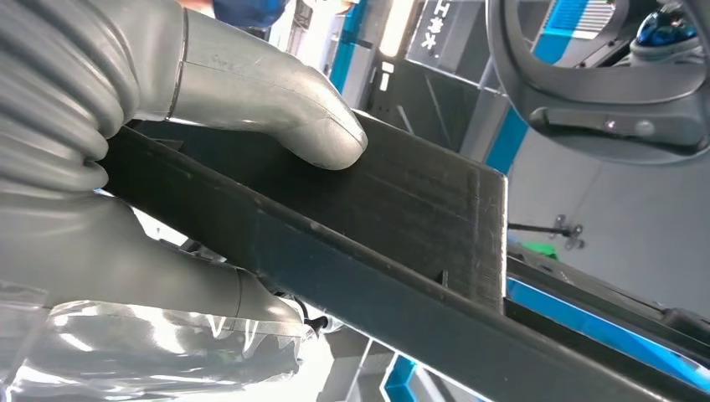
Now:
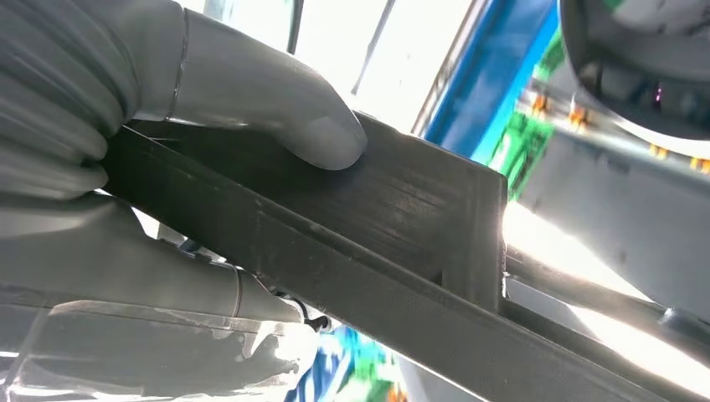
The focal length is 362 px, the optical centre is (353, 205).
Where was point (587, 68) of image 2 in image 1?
[533, 112]
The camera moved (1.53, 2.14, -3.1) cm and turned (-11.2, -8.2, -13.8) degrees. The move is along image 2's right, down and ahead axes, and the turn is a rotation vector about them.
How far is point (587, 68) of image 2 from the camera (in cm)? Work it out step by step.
In image 1: (533, 112)
Lens distortion: small
Corrected for the turn = (533, 112) rotated by (11.2, 8.2, 13.8) degrees = (647, 81)
Parallax in x = 647 − 587 = 60 px
Pixels from centre = 647 − 353 = 294 px
Depth = (focal length × move right − pixels from centre × move ahead) ÷ parallax = (362 × 1.53 − 294 × (-3.1)) ÷ 60 = (553.86 − (-911.4)) ÷ 60 = 1465.26 ÷ 60 = 24.4 cm
